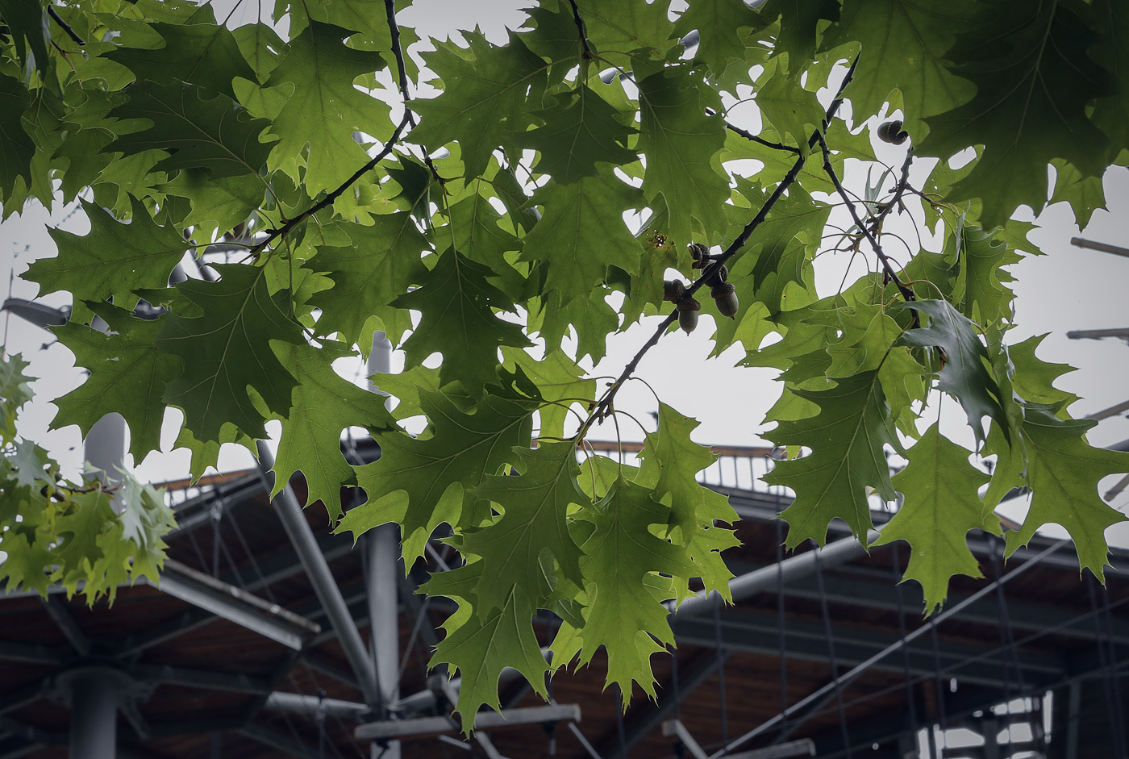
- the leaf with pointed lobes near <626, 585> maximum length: 15.5 cm
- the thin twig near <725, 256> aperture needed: 0.7 cm
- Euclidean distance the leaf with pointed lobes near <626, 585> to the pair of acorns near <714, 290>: 22.2 cm
